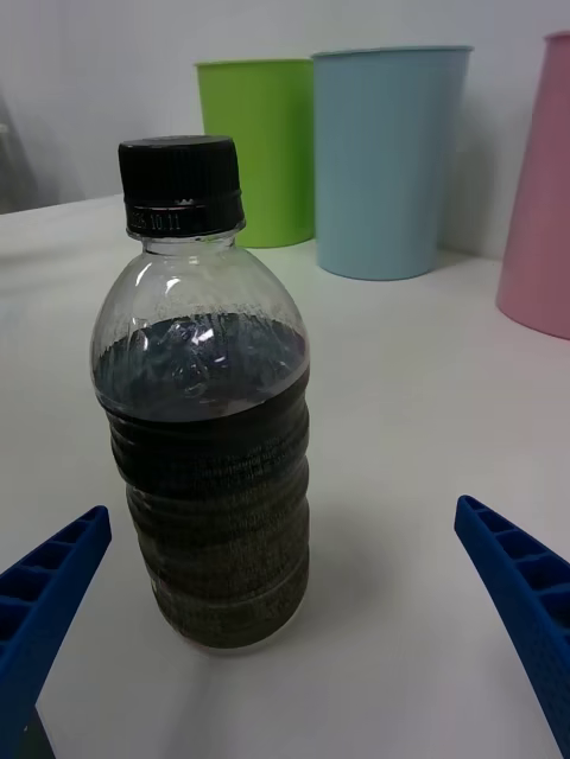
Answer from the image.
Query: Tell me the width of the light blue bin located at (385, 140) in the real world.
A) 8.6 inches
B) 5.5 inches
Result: B
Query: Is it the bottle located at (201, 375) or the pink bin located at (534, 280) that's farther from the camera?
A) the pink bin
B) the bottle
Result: A
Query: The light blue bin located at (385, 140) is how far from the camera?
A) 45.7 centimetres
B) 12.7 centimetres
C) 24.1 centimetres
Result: A
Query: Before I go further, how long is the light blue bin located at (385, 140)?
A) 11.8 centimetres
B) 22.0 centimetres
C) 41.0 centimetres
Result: B
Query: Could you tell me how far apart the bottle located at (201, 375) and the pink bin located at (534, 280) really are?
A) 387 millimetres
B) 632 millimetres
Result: A
